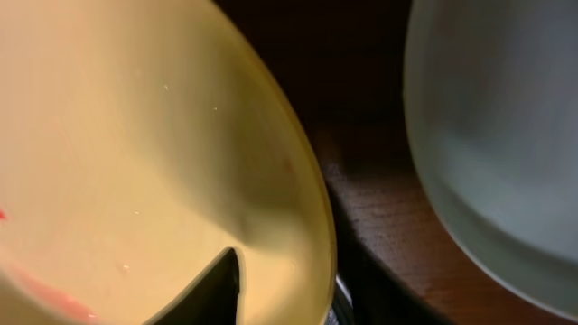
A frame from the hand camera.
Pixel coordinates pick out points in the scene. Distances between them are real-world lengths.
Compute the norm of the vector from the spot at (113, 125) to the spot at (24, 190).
5.7 cm
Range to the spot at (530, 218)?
11.5 cm
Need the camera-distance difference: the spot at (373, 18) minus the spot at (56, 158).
-2.6 cm
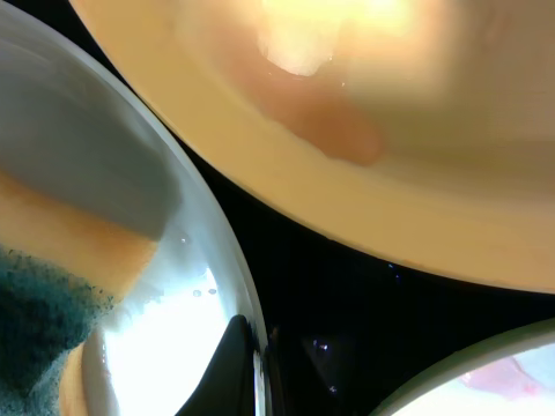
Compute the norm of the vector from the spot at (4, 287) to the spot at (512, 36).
13.9 cm
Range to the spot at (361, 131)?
8.1 cm
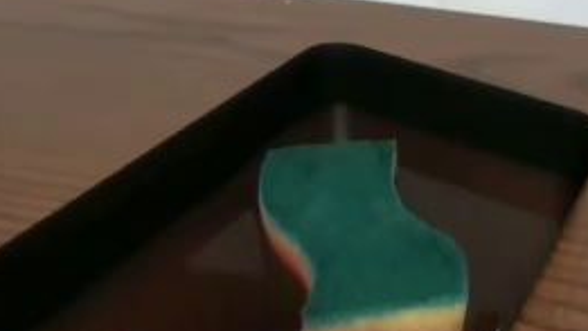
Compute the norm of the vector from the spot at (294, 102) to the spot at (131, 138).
9.5 cm
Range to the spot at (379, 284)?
31.7 cm
